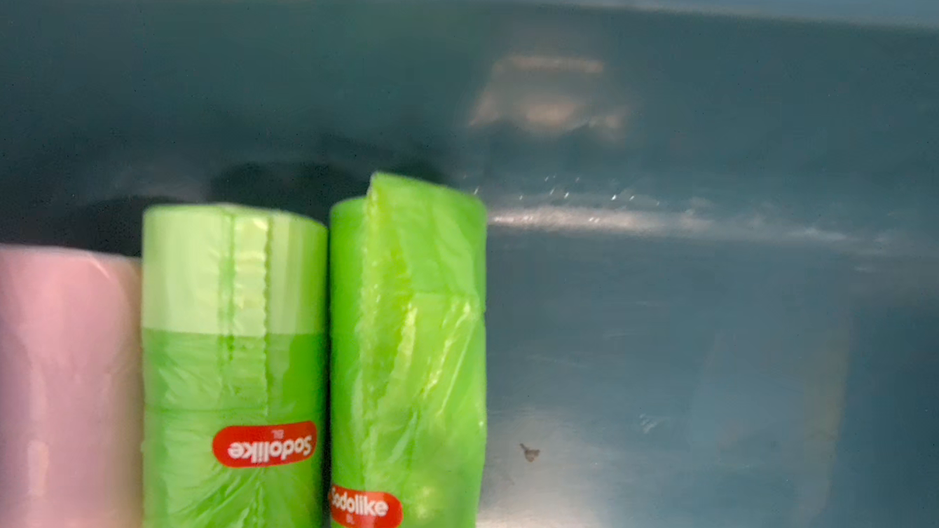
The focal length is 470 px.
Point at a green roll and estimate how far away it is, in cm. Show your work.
Position in the image: (406, 238)
Opposite edges: (334, 447), (484, 449)
Size in the image = sqrt((484 - 334)^2 + (449 - 447)^2) = 150 px
True size ≈ 3.6 cm
Depth = focal length * true size / size in the image = 470 * 3.6 / 150 = 11.3 cm
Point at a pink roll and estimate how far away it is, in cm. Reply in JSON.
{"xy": [61, 296], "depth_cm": 11.0}
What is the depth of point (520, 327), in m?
0.153
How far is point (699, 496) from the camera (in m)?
0.160
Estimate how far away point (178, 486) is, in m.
0.108
